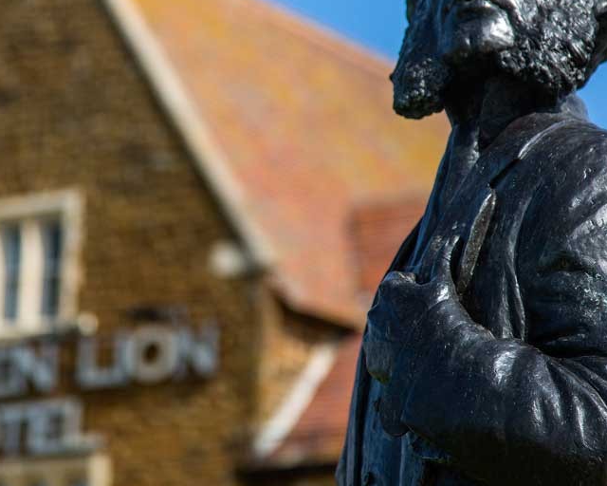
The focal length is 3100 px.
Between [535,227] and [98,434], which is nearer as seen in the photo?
[535,227]

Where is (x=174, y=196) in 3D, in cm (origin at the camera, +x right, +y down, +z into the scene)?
(-127, -45, 3045)

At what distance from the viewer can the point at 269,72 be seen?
35.6 meters

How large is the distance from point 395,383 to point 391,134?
109ft

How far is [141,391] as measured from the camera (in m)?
29.8

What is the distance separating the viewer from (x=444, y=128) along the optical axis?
41.8 meters

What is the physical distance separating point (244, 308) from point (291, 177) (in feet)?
11.0

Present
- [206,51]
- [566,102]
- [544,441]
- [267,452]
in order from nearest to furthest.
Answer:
[544,441] < [566,102] < [267,452] < [206,51]

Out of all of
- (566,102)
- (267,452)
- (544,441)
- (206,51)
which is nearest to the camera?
(544,441)

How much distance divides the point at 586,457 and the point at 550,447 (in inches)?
2.3

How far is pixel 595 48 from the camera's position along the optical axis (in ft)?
17.0

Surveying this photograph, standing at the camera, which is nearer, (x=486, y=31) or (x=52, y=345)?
(x=486, y=31)

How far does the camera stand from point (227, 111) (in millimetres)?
32654

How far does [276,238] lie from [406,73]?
25.4 metres

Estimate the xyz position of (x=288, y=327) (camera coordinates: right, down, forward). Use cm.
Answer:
(-14, 81, 3002)

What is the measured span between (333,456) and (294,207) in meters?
4.89

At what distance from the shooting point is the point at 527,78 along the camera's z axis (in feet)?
16.5

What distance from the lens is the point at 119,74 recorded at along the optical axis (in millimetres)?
31605

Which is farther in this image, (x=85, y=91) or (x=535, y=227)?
(x=85, y=91)

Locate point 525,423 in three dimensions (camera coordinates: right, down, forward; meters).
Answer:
(0.32, 0.26, 4.41)

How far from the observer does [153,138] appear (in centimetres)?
3097

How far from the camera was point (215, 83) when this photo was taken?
33178 millimetres

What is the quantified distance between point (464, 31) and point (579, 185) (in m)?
0.44
